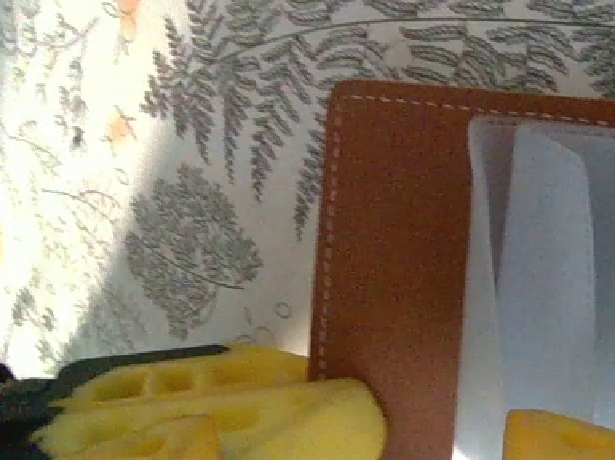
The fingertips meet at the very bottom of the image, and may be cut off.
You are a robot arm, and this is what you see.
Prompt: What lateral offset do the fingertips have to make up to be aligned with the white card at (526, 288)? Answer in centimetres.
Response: 2.7 centimetres to the right

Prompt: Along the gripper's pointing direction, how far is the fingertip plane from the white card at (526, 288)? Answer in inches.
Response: Around 0.7 inches

